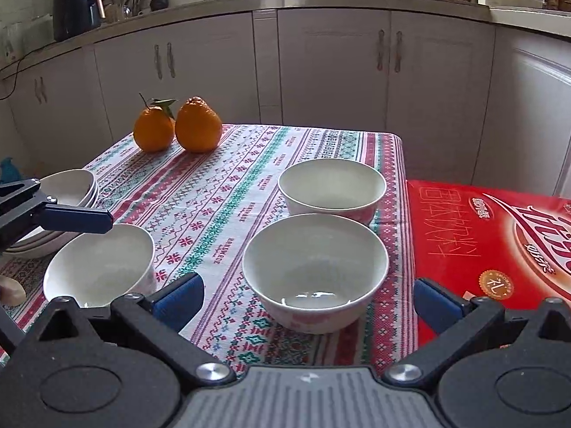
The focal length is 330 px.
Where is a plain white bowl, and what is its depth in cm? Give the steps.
Pixel: (341, 187)
Opposite edges: (277, 182), (382, 195)
Apparent size = sqrt((382 - 277)**2 + (195 - 182)**2) = 106 px
Physical size ~ 10.9 cm
Depth = focal length * physical size / apparent size = 330 * 10.9 / 106 = 33.9 cm
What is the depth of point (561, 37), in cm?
50.4
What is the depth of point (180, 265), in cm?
30.7
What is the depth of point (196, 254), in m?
0.321
